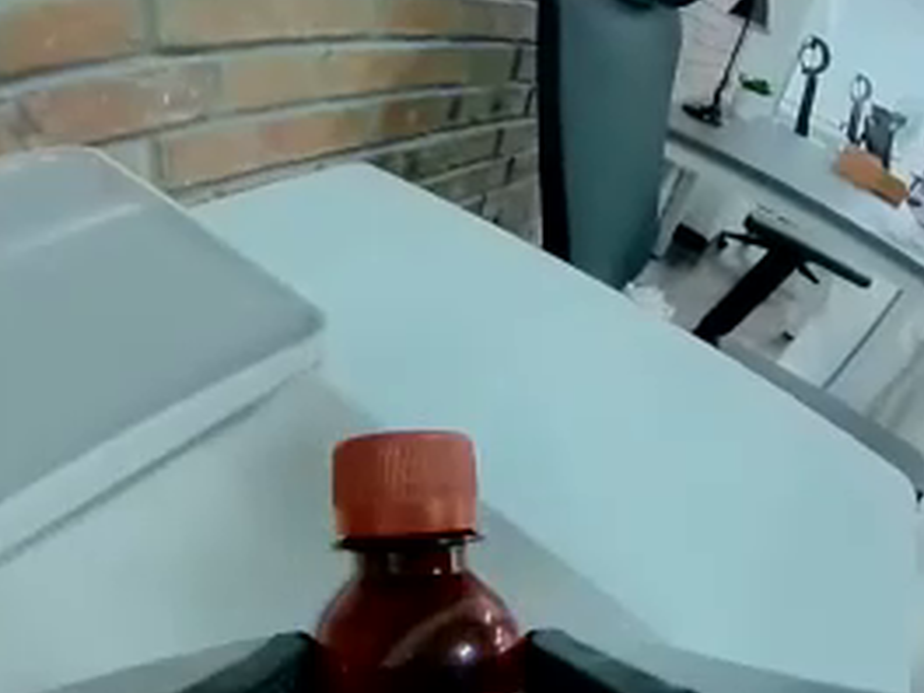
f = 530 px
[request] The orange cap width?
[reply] 2.0 centimeters
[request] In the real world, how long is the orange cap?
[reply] 2.9 centimeters
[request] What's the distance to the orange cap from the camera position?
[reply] 10.4 centimeters
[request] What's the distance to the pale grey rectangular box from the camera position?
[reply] 16.2 centimeters
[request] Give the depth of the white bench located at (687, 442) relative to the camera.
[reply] 29.9 centimeters
